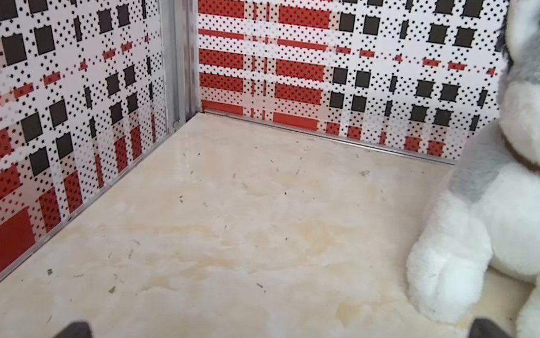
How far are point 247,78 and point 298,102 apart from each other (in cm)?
8.0

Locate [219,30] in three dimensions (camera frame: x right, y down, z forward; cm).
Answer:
(-7.0, -18.2, 52.3)

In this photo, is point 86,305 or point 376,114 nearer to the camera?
point 86,305

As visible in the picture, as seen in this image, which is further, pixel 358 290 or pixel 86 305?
pixel 358 290

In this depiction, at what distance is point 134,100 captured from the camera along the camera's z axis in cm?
48.9

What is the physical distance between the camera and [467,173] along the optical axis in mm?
276

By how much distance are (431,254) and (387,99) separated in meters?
0.26

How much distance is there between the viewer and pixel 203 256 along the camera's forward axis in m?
0.33

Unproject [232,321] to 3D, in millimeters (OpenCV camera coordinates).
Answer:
(-26, 98, 285)

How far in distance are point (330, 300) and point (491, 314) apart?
0.393ft

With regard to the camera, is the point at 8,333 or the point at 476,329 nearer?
the point at 476,329

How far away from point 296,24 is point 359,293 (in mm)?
323

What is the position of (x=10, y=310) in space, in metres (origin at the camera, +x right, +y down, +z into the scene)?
(-0.181, 0.090, 0.285)

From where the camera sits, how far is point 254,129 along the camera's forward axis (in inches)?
20.22

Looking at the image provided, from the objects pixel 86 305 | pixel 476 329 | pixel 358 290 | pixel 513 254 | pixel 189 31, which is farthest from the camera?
pixel 189 31

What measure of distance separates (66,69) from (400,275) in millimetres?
354

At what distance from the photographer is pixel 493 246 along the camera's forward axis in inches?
10.83

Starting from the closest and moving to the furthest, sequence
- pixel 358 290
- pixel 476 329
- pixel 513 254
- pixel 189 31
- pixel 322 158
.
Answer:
pixel 476 329 < pixel 513 254 < pixel 358 290 < pixel 322 158 < pixel 189 31

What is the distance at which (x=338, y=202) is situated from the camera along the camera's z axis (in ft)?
1.30

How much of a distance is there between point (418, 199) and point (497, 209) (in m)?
0.15

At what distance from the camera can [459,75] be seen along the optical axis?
18.32 inches

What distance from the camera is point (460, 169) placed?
0.28 metres

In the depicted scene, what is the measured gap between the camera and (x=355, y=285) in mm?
314
